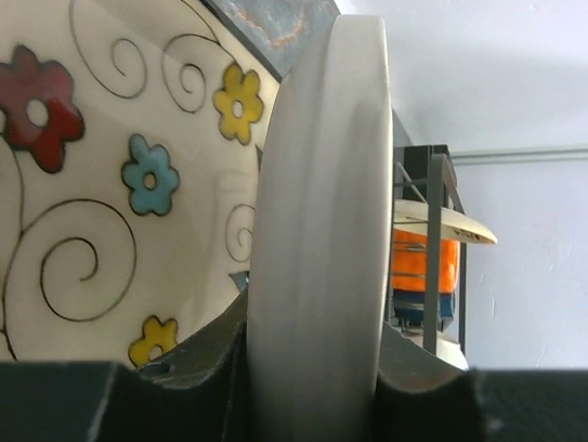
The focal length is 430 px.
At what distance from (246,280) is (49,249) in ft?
0.429

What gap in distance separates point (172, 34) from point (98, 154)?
3.00 inches

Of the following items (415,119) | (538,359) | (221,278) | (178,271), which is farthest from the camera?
(538,359)

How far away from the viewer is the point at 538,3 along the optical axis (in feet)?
1.569

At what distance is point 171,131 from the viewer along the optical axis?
207mm

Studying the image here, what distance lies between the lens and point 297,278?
0.076m

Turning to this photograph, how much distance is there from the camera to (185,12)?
8.40 inches

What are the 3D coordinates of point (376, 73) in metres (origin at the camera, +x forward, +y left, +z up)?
(0.081, -0.016, 0.028)

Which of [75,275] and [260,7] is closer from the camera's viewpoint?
[75,275]

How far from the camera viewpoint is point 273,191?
3.11 inches

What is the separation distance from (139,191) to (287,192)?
0.427 feet

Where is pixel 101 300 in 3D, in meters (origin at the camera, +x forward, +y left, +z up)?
(0.168, 0.076, -0.032)

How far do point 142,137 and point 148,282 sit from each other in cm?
6.5

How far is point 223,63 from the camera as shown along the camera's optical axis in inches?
9.43

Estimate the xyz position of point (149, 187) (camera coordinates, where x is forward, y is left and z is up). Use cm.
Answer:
(19.4, 6.5, 1.5)

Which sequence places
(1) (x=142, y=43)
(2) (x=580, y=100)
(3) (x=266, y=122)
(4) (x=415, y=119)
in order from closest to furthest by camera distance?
1. (1) (x=142, y=43)
2. (3) (x=266, y=122)
3. (2) (x=580, y=100)
4. (4) (x=415, y=119)

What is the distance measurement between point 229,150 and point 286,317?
186mm

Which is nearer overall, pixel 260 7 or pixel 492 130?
pixel 260 7

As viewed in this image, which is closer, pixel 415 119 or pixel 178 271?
pixel 178 271

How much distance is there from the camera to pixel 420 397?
4.4 centimetres

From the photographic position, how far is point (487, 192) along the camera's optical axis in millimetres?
1033

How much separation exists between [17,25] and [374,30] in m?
0.115

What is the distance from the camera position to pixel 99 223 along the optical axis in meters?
0.169
